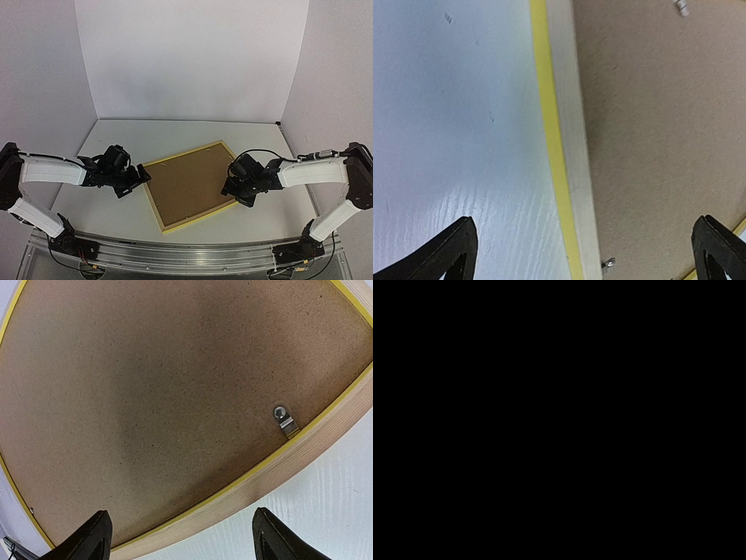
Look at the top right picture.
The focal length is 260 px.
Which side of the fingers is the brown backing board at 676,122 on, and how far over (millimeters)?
Should be 74 mm to the right.

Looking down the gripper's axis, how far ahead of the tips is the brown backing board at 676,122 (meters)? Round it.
About 0.11 m, forward only.

